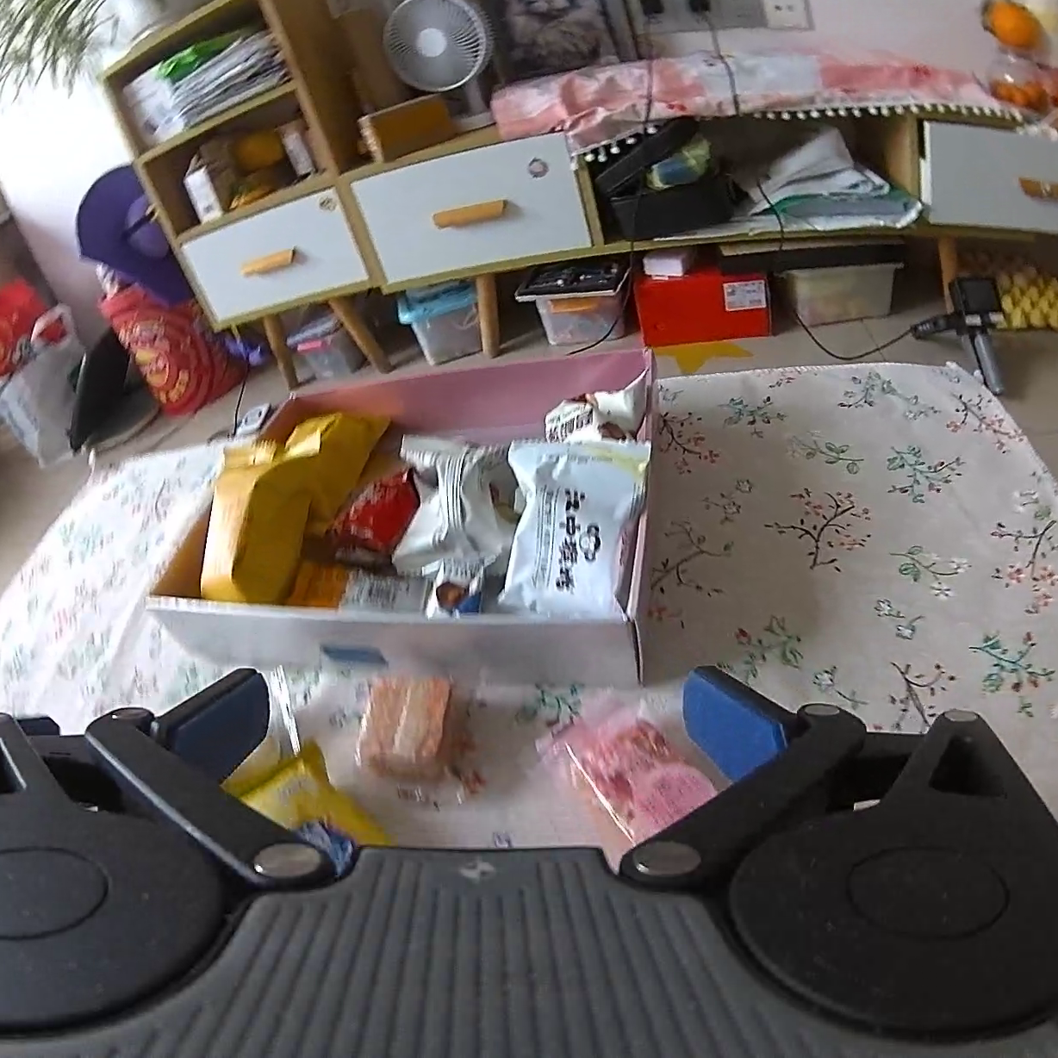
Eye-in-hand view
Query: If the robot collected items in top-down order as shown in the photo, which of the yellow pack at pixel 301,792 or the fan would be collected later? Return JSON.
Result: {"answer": "the yellow pack"}
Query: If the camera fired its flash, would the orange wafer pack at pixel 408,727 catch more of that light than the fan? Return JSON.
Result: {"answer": "yes"}
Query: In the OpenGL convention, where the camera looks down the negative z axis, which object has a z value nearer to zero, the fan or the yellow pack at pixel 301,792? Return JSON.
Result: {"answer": "the yellow pack"}
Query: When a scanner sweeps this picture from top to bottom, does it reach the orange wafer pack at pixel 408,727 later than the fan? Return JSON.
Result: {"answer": "yes"}
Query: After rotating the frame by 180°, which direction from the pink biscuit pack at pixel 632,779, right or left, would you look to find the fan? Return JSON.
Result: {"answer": "right"}
